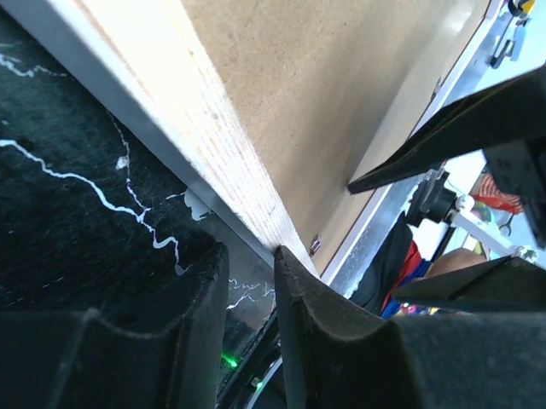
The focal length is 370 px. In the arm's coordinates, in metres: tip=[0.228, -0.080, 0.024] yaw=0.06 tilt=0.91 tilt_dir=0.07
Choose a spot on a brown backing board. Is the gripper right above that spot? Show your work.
Brown backing board: at (332, 66)
Where the gripper would land: (228, 238)
Offset right in the image ~ 0.064 m
Offset up in the image ~ 0.050 m
Image right, in the arm's axes = (cos(yaw), sin(yaw)) = (cos(0.06), sin(0.06)) = (0.998, 0.060)
Image up, in the arm's axes = (-sin(yaw), cos(yaw)) = (-0.060, 0.998)
Move = offset right * image right + offset up * image up = 0.064 * (0.998, 0.060) + 0.050 * (-0.060, 0.998) = (0.061, 0.054) m
Target = tip + move = (0.228, -0.080) + (0.061, 0.054) = (0.289, -0.026) m
Distance to move = sqrt(0.061**2 + 0.054**2) = 0.081 m
Lined up (within 0.02 m)? 0.081 >= 0.02, so no
